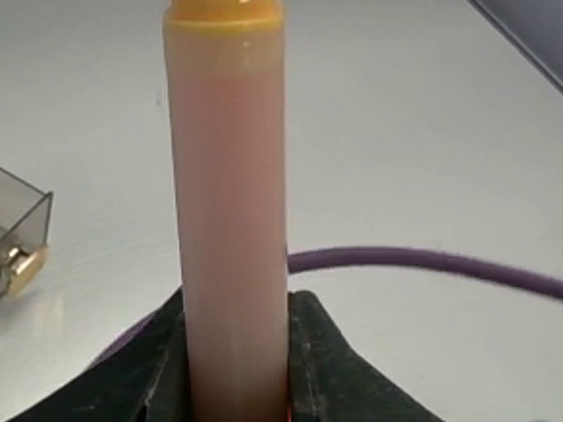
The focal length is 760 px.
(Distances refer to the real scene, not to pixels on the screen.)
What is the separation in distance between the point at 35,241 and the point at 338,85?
1.155 ft

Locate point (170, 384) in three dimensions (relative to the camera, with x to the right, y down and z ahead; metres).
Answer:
(-0.015, 0.023, 0.099)

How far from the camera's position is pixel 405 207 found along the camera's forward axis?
2.152ft

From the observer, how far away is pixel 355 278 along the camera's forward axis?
23.19 inches

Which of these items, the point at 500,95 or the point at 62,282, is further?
the point at 500,95

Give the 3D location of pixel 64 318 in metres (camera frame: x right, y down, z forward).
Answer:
(-0.142, 0.071, 0.493)

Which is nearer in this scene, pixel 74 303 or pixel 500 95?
pixel 74 303

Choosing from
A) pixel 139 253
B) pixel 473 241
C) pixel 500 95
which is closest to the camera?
pixel 139 253

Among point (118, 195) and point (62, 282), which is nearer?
point (62, 282)

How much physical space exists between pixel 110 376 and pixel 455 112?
0.703m

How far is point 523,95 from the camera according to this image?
0.818 metres

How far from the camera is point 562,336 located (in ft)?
2.032

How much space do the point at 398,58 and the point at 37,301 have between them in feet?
1.511

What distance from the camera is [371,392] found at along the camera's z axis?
0.298ft

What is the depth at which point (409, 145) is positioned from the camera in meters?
0.706

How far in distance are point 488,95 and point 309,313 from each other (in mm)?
720

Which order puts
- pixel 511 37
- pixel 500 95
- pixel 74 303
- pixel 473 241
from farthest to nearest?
pixel 511 37
pixel 500 95
pixel 473 241
pixel 74 303

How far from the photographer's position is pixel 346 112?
0.708 metres

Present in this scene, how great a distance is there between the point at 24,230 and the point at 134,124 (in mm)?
178

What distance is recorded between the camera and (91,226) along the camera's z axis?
1.781ft

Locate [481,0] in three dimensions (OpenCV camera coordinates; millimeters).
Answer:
(255, -268, 966)

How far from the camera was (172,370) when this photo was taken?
102mm
